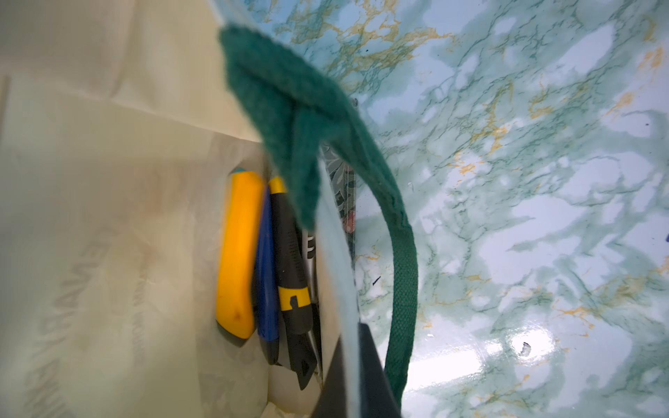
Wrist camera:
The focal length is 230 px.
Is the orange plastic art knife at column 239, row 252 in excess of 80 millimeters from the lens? Yes.
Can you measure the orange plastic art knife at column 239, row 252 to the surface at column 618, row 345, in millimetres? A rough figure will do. Roughly 311 millimeters.
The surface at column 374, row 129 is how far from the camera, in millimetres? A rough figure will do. Roughly 240 millimeters.
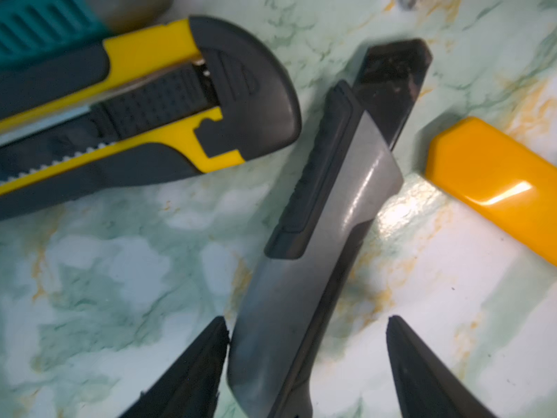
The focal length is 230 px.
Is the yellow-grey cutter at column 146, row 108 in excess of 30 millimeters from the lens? Yes.
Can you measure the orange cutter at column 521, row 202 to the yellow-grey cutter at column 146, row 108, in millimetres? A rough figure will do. Roughly 123 millimeters.
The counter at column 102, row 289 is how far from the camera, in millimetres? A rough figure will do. Roughly 110 millimeters.
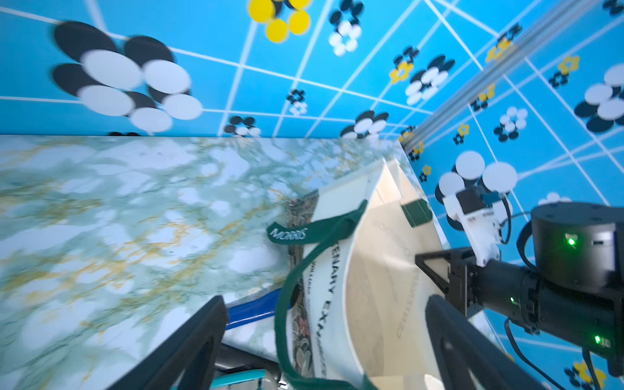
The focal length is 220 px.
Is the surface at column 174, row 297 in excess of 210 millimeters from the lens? Yes.
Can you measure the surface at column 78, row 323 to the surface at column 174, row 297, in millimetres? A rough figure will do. Roughly 95 millimeters.
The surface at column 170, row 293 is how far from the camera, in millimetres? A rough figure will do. Roughly 313 millimeters.
